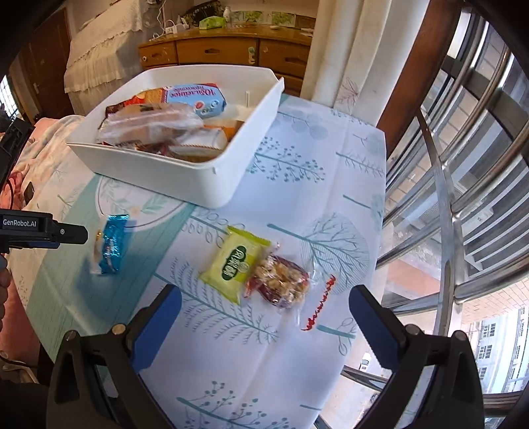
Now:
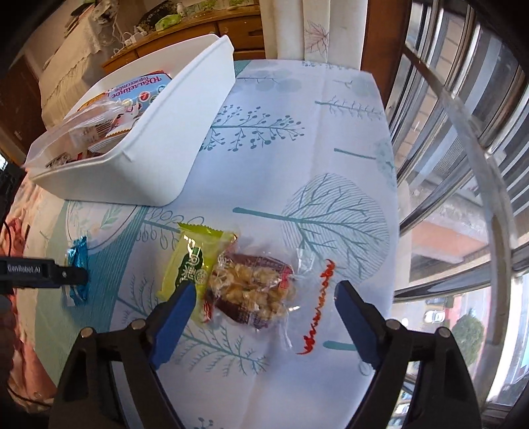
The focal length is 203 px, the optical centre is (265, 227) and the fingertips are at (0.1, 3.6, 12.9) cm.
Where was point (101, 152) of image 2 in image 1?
[182, 156]
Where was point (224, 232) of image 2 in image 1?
[264, 239]
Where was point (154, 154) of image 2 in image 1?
[227, 172]
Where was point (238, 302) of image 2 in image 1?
[274, 288]
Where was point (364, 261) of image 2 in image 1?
[350, 276]
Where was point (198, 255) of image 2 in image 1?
[243, 252]
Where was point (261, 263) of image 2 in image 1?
[292, 266]
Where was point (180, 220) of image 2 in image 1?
[225, 223]
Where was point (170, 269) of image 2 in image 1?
[218, 257]
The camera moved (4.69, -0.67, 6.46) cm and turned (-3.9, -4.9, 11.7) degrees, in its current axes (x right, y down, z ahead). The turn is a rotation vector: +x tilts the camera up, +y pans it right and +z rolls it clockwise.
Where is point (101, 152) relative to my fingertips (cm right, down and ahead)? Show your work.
In image 1: (182, 156)
Lens distortion: too large to triangulate
Estimated depth ≈ 11.5 cm
Right of the camera ≈ -13.1 cm
Down from the camera ≈ -6.0 cm
From the fingertips = (right, down, depth) - fingertips = (-13.1, -6.0, 11.5) - (0.1, 3.6, 12.9) = (-13.2, -9.6, -1.4) cm
Between the fingers? no
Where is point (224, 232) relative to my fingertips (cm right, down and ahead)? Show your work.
In image 1: (264, 239)
Lens distortion: small
Corrected for the turn = (264, 239) rotated by (3.9, 4.9, -11.7) degrees = (282, 223)
Disparity in x = 282 - 224 = 58 px
Pixels from centre = 282 - 265 = 17 px
Depth = (focal length × move right - pixels from centre × move ahead) / disparity = (203 × 4.69 - 17 × 6.46) / 58 = (952.07 - 109.82) / 58 = 842.25 / 58 = 14.5 cm
Right of the camera = (x - centre x) × depth / focal length = (224 - 265) × 14.5 / 203 = -2.9 cm
Down from the camera = (y - centre y) × depth / focal length = (232 - 227) × 14.5 / 203 = 0.4 cm
From the fingertips = (right, down, depth) - fingertips = (-2.9, 0.4, 14.5) - (0.1, 3.6, 12.9) = (-3.0, -3.2, 1.6) cm
Between the fingers? no
